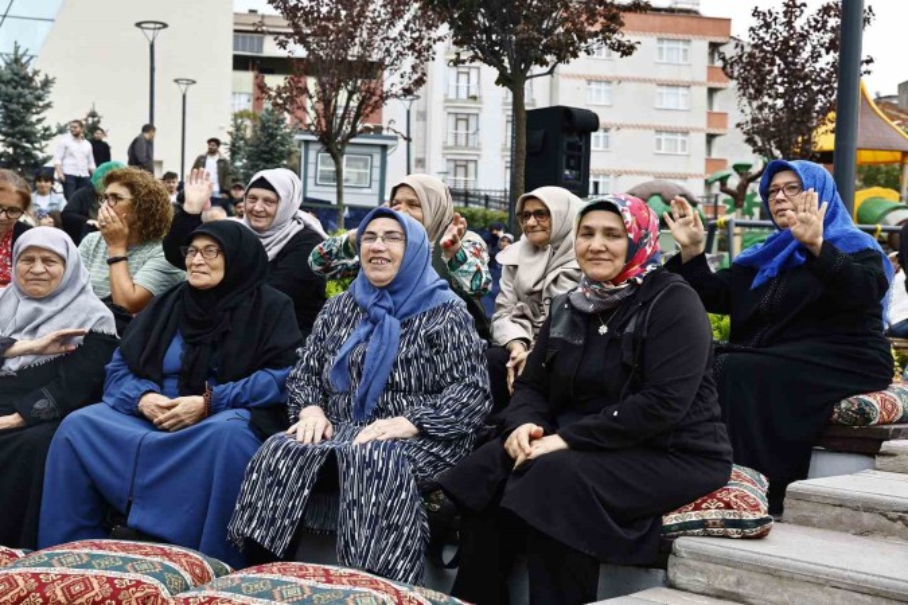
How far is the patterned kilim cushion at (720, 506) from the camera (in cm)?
432.8
